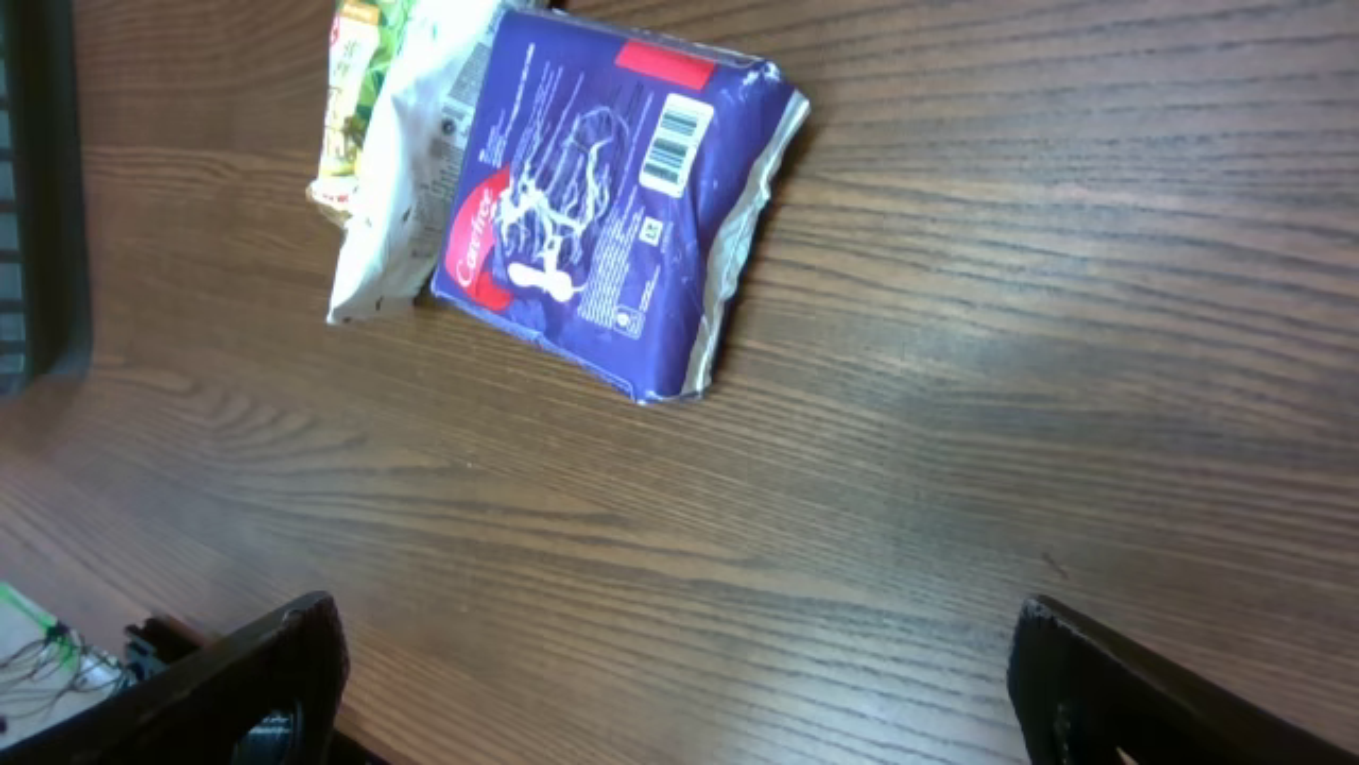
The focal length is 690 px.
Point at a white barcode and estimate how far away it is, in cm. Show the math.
Pixel: (686, 115)
Edges: (659, 189), (692, 100)
Size in pixels = sqrt((692 - 659)^2 + (189 - 100)^2) = 95 px
Physical size: about 3.2 cm
Depth = focal length * physical size / size in pixels = 690 * 3.2 / 95 = 23.2 cm
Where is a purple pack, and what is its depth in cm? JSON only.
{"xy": [633, 126], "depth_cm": 24.6}
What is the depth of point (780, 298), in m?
0.287
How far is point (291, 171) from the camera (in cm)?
42.6
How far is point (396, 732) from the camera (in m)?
0.424
